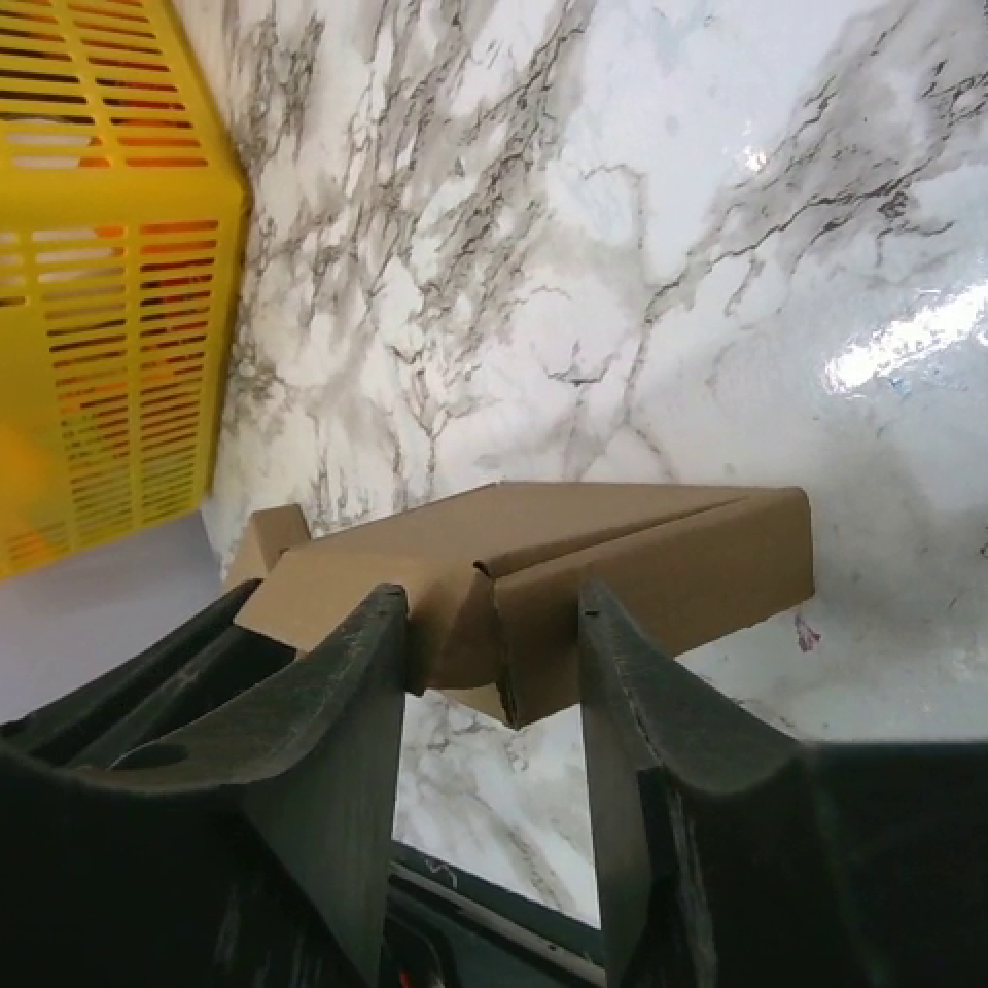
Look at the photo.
side offset from the gripper to the basket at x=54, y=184 ... left by 21.4cm
the thin brown paper box at x=492, y=560 from gripper fingertips ... 0.8cm
forward gap from fingertips along the gripper's pointing direction to the basket ... 27.5cm
